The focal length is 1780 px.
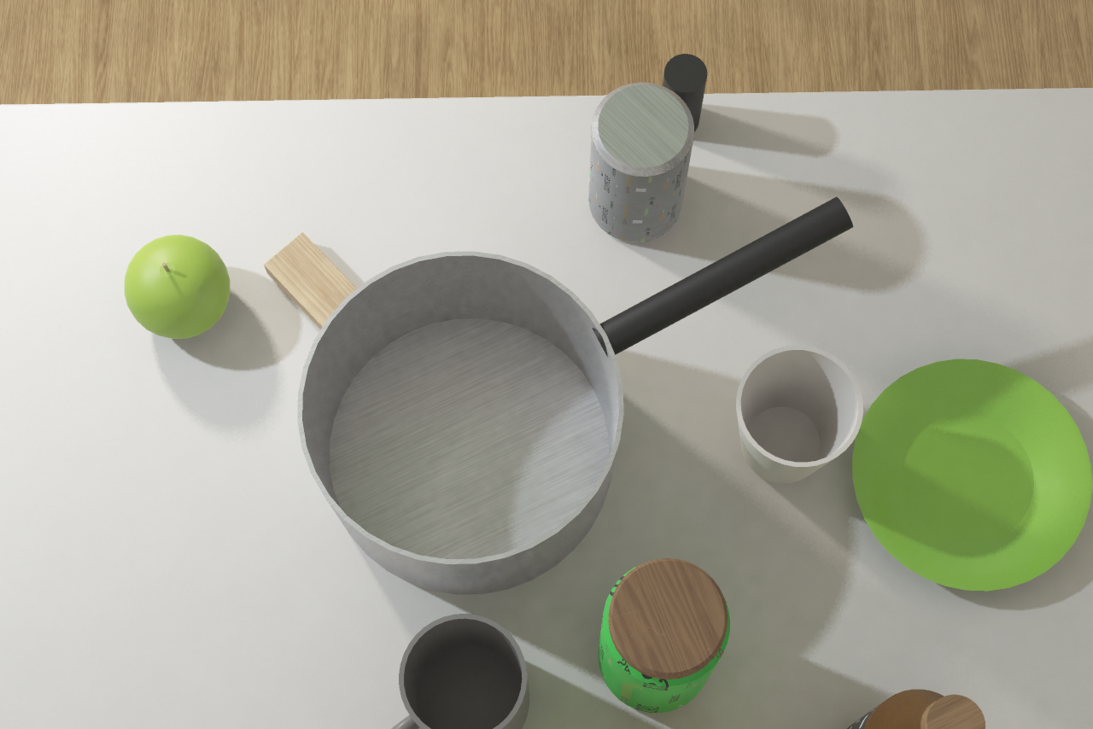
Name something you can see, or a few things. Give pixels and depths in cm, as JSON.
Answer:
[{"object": "pot", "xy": [488, 405], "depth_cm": 120.2}, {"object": "block", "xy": [309, 278], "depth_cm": 121.5}]

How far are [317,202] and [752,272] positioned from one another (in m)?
0.333

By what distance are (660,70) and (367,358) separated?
0.891 metres

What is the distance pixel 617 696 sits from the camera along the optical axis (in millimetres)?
1130

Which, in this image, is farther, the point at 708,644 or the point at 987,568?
the point at 987,568

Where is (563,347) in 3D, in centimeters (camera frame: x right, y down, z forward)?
(1.1, -1.1, 120.5)

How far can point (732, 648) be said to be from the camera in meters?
1.154

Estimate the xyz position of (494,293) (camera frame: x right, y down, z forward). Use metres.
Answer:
(-0.034, -0.047, 1.171)

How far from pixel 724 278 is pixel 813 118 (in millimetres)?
228

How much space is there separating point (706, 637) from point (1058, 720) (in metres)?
0.284

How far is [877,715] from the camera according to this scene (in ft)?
3.282

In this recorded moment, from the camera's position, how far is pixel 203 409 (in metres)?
1.206

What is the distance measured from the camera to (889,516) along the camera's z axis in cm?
116.8

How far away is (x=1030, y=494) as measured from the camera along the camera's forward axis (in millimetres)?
1180

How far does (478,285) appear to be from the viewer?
1163 millimetres

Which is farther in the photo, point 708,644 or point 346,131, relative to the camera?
point 346,131

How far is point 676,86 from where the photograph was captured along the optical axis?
3.931 ft
